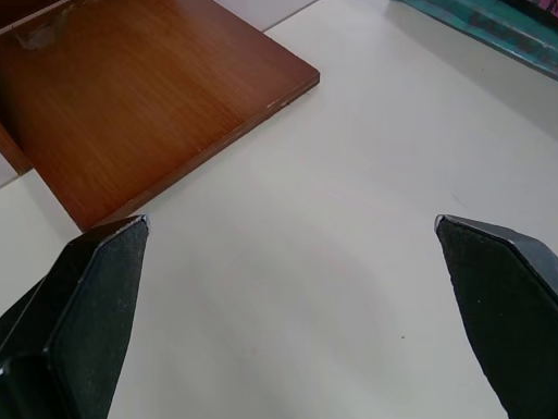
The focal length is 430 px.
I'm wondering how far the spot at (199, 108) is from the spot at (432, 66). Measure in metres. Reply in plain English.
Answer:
About 0.150m, straight-line.
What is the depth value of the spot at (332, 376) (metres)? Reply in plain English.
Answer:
I'd say 0.174m.
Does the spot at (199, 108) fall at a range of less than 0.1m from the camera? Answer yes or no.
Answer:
no
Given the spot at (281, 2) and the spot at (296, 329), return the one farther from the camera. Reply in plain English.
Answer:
The spot at (281, 2).
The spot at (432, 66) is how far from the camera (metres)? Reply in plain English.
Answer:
About 0.276m from the camera.
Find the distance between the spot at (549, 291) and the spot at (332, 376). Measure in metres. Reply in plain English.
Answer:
roughly 0.122m
